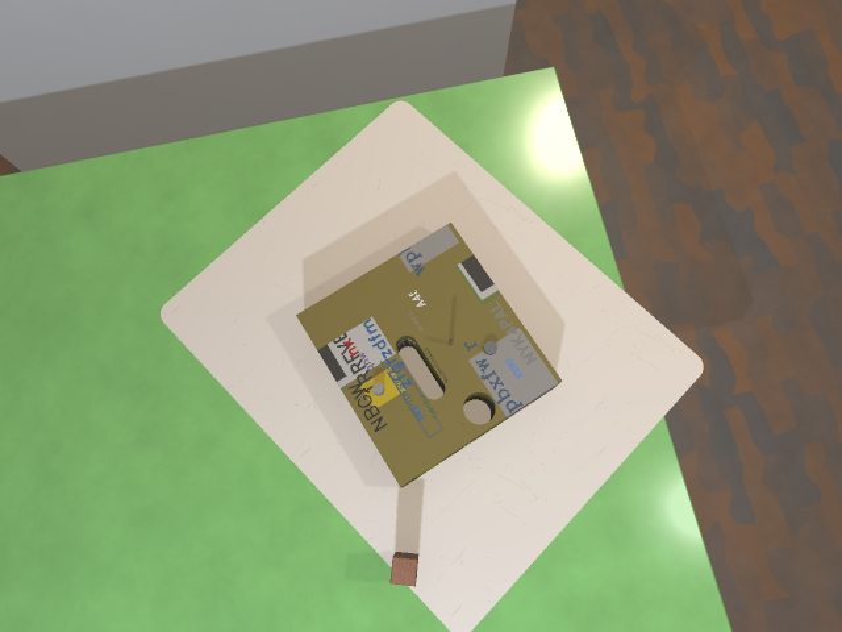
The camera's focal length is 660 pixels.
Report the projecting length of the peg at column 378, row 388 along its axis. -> roughly 12 mm
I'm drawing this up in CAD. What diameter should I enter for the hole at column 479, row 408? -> roughly 32 mm
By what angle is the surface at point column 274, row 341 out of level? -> roughly 0°
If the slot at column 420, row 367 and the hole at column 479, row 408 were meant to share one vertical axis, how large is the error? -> roughly 72 mm
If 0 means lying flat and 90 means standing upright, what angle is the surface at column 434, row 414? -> roughly 0°
